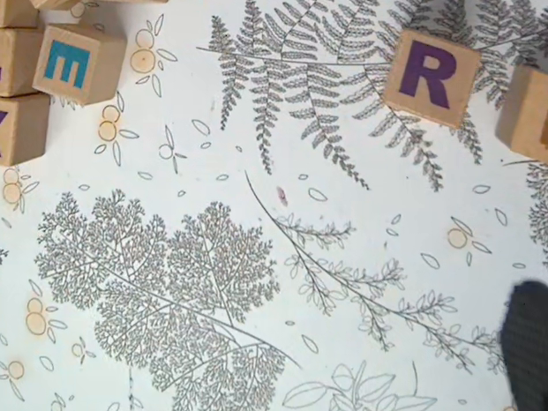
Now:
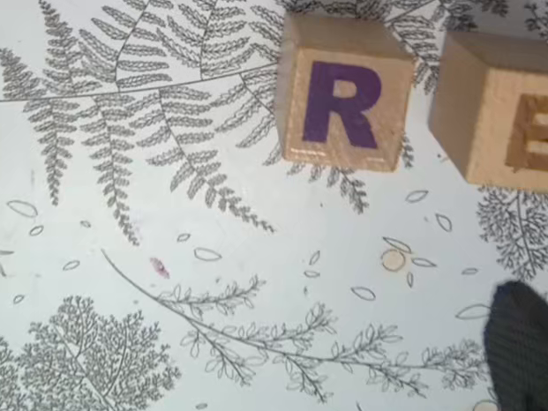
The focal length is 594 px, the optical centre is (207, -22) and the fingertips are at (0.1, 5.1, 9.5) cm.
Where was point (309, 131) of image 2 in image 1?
[404, 87]
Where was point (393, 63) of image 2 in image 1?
[466, 52]
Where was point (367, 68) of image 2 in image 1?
[448, 51]
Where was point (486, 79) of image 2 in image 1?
[531, 78]
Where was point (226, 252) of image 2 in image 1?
[331, 197]
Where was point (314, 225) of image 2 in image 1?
[399, 192]
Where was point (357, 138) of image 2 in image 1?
[436, 99]
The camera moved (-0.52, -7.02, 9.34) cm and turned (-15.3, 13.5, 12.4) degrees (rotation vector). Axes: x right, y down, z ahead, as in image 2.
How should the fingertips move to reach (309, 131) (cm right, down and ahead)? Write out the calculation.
In image 1: (404, 87)
Lens distortion: small
Corrected for the turn = (404, 87) rotated by (15.3, -13.5, -12.4) degrees = (258, -102)
Shift in y = -102 − 131 = -233 px
Pixels from centre = -102 − (-22) = -80 px
Depth = (focal length × move down − pixels from centre × move ahead) / shift = (594 × (-7.02) − (-80) × 9.34) / (-233) = (-4169.88 − (-747.2)) / (-233) = -3422.68 / (-233) = 14.7 cm
Right of the camera ≈ 2.5 cm
Down from the camera ≈ 3.5 cm
Offset = (right, down, depth) − fingertips = (2.5, 3.5, 14.7) − (0.1, 5.1, 9.5) = (2.4, -1.6, 5.2) cm
If I closed now, would that point be between the fingertips? no
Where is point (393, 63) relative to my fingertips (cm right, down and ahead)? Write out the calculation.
In image 1: (466, 52)
Lens distortion: small
Corrected for the turn = (466, 52) rotated by (15.3, -13.5, -12.4) degrees = (307, -146)
Shift in y = -146 − 63 = -209 px
Pixels from centre = -146 − (-22) = -124 px
Depth = (focal length × move down − pixels from centre × move ahead) / shift = (594 × (-7.02) − (-124) × 9.34) / (-209) = (-4169.88 − (-1158.16)) / (-209) = -3011.72 / (-209) = 14.4 cm
Right of the camera ≈ 4.5 cm
Down from the camera ≈ 1.9 cm
Offset = (right, down, depth) − fingertips = (4.5, 1.9, 14.4) − (0.1, 5.1, 9.5) = (4.4, -3.2, 4.9) cm
If I closed now, would that point be between the fingertips? no
